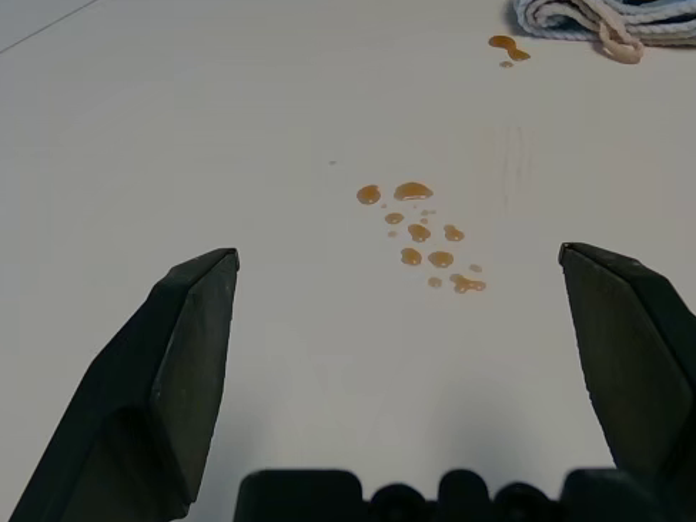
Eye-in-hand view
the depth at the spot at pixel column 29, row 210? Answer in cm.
It's about 29.4 cm away.
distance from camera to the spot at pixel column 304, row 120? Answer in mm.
Roughly 343 mm.
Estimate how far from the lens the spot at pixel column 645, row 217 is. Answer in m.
Looks like 0.260 m.
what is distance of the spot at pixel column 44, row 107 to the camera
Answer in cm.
Looks like 37.5 cm.
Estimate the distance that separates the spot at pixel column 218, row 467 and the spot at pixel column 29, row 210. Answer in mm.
Somewhere around 189 mm.
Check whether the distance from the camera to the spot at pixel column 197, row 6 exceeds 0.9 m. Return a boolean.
False
